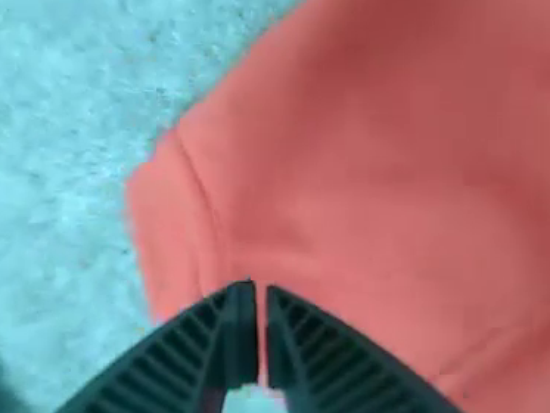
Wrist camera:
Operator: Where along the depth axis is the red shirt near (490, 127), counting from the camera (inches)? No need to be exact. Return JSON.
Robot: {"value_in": 8}
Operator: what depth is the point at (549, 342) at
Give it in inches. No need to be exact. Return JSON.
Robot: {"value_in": 8}
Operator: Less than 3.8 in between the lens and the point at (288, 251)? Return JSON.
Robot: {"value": false}
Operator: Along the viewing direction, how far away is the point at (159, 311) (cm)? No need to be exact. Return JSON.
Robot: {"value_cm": 25}
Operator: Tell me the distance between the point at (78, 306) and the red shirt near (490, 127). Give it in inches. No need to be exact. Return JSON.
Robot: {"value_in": 6}
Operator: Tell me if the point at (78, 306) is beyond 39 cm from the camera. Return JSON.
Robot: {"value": false}
